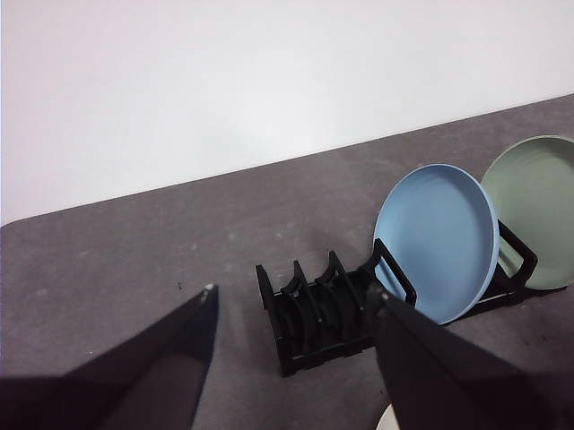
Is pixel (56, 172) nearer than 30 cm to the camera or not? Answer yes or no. no
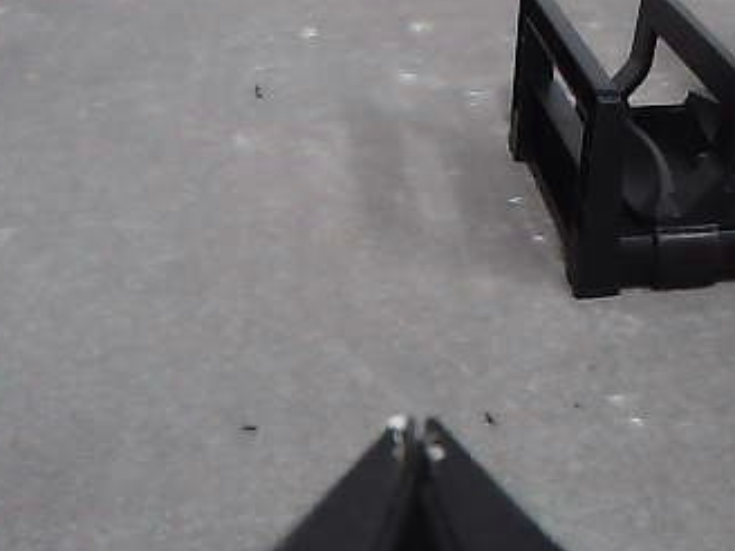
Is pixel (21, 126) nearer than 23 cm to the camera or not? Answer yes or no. no
